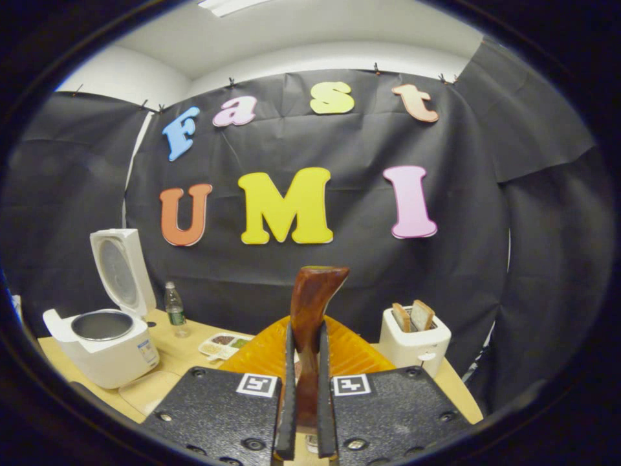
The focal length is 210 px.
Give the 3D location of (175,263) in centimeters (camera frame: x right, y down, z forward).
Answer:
(-60.0, 15.0, 77.4)

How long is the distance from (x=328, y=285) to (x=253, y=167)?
80.3 centimetres

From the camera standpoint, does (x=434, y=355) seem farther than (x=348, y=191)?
No

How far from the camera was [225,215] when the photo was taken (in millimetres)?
794

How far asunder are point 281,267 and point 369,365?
69.7 centimetres

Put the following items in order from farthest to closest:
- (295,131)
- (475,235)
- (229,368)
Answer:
(295,131)
(475,235)
(229,368)

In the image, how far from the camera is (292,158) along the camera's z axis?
77.6 centimetres

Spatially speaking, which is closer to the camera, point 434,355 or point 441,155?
point 434,355

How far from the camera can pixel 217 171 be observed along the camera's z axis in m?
0.82

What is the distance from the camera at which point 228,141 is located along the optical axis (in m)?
0.82

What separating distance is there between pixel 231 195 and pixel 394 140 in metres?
0.71

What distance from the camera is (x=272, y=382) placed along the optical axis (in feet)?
0.20

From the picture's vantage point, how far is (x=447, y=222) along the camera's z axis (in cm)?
65.6

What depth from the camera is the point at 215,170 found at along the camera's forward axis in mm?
819

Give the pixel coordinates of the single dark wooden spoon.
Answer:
(310,323)

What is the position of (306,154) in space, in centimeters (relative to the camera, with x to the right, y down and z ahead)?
(-1.2, -35.4, 76.9)

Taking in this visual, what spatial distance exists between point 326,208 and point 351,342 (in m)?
0.67

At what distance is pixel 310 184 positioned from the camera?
0.76 metres
